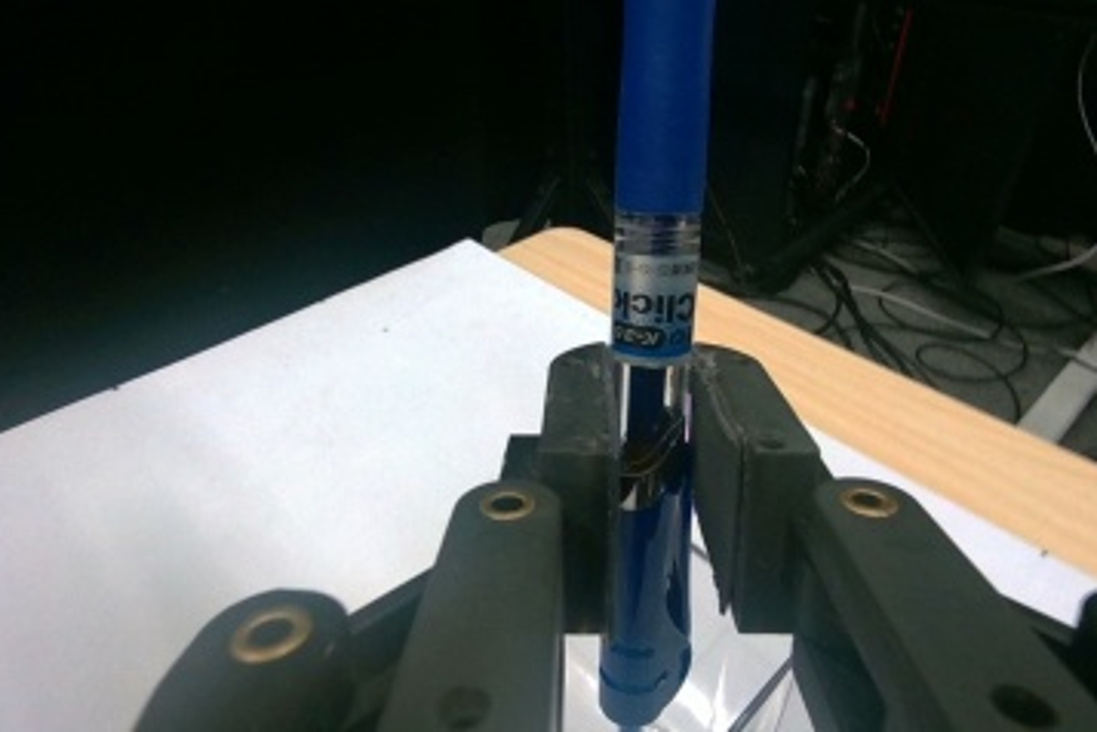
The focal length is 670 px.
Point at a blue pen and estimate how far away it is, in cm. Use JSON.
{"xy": [652, 69], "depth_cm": 8.4}
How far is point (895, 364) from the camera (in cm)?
139.3
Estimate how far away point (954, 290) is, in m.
1.614
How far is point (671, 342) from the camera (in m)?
0.094
